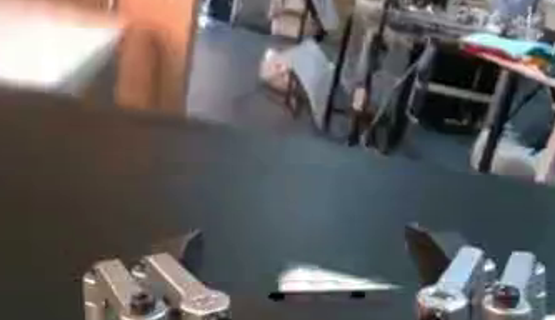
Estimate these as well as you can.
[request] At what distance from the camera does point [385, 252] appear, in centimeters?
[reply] 43.3 centimeters
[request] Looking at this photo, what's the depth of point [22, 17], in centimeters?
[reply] 91.3 centimeters
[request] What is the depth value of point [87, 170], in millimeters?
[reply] 449 millimeters
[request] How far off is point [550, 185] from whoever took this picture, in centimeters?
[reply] 65.8 centimeters
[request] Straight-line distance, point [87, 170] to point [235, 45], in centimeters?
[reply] 516.4 centimeters
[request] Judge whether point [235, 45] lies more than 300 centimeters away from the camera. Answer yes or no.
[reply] yes
